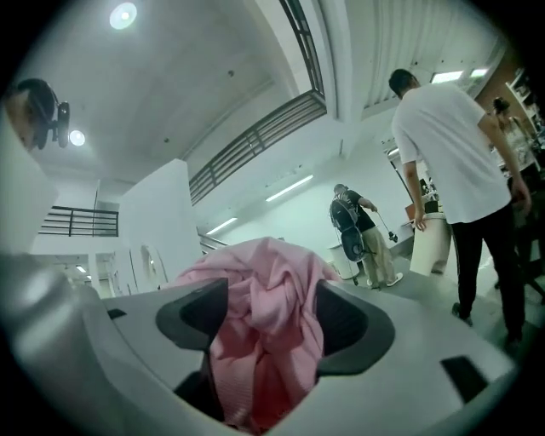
The spot at pixel 228,154: less than 1.2 meters from camera?
no
Guess how far the spot at pixel 244,198 is from the lens. (in m)
about 3.32 meters
Camera-to-spot at pixel 286,182 range, in m?
about 3.31 meters
Please identify which of the spot at pixel 173,216 and the spot at pixel 359,137 is nearest the camera.
the spot at pixel 173,216
Who's closer to the camera, the spot at pixel 237,238 or the spot at pixel 381,178?
the spot at pixel 381,178
Tell me how far it is between the spot at pixel 173,216 and the spot at pixel 237,238. (in m)
about 3.14 meters
